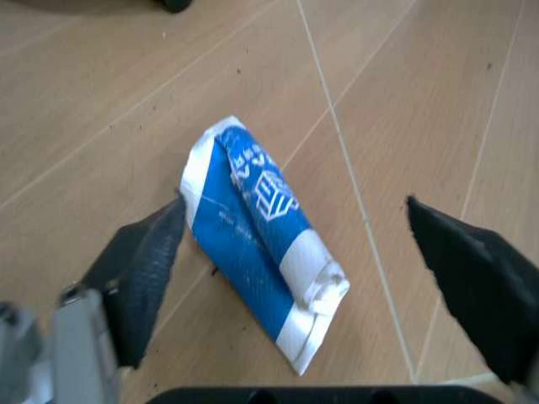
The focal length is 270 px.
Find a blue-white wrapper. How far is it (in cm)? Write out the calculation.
Location: (248, 222)
Endpoints: (224, 274), (303, 215)
Size in pixels = √((303 - 224)² + (274 - 215)²) = 99 px
True size ≈ 6.2 cm
Depth = focal length × true size / size in pixels = 270 × 6.2 / 99 = 16.9 cm
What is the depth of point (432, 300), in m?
0.206
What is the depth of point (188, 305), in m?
0.188
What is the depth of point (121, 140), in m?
0.247
